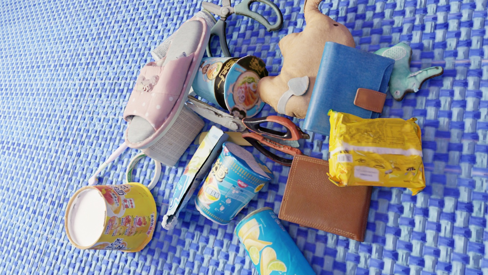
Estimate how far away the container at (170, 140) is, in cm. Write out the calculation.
Opposite edges: (197, 114), (153, 159)
Actual size ≈ 12.1 cm
Apparent size = √((197 - 153)² + (159 - 114)²) = 63 px
Focal length ≈ 350 px
Depth = focal length × actual size / apparent size = 350 × 12.1 / 63 = 67.2 cm
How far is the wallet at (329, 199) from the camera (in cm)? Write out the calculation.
Opposite edges: (285, 187), (369, 209)
Actual size ≈ 12.5 cm
Apparent size = √((369 - 285)² + (209 - 187)²) = 87 px
Depth = focal length × actual size / apparent size = 350 × 12.5 / 87 = 50.3 cm
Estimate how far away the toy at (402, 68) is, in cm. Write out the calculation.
Opposite edges: (391, 94), (442, 67)
Actual size ≈ 8.6 cm
Apparent size = √((442 - 391)² + (94 - 67)²) = 58 px
Depth = focal length × actual size / apparent size = 350 × 8.6 / 58 = 51.9 cm
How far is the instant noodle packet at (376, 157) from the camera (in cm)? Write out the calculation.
Opposite edges: (329, 152), (422, 152)
Actual size ≈ 12.6 cm
Apparent size = 422 - 329 = 93 px
Depth = focal length × actual size / apparent size = 350 × 12.6 / 93 = 47.4 cm
